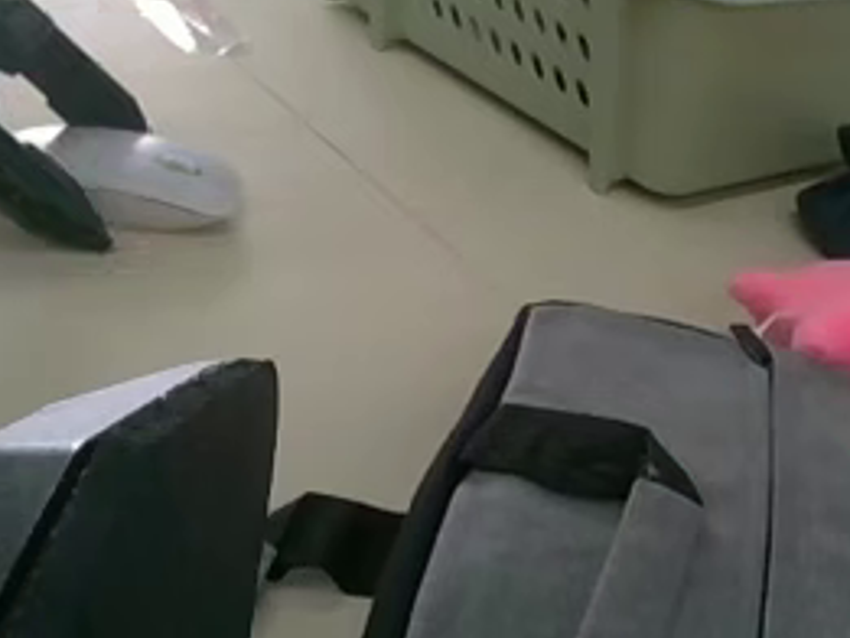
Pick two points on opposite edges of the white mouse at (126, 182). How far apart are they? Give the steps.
Real size ≈ 4.2 cm
Opposite edges: (120, 227), (134, 133)
Size in pixels = sqrt((134 - 120)^2 + (227 - 133)^2) = 95 px
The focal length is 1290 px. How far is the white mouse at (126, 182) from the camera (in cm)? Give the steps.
Depth = focal length * real size / size in pixels = 1290 * 4.2 / 95 = 57.0 cm
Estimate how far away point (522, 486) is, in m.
0.35
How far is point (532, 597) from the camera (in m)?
0.31
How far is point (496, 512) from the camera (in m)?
0.33
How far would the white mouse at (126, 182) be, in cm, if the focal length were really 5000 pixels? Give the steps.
Depth = focal length * real size / size in pixels = 5000 * 4.2 / 95 = 221.1 cm
